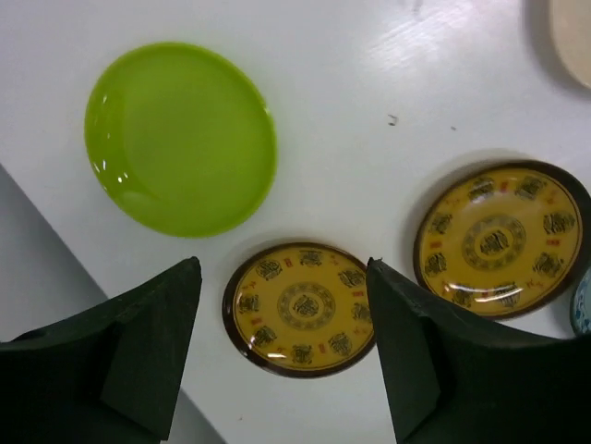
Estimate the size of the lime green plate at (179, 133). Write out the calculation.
True size ≈ 15.0 cm
Edge pixels: (180, 43), (180, 235)
Size in the image = 235 − 43 = 192 px
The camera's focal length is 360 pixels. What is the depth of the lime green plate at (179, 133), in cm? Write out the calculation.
Depth = focal length × true size / size in the image = 360 × 15.0 / 192 = 28.1 cm
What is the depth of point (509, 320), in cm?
34.1
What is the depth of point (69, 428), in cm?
7.0
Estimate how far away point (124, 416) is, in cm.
8.6
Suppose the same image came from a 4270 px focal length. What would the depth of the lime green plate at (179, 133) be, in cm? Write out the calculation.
Depth = focal length × true size / size in the image = 4270 × 15.0 / 192 = 333.6 cm
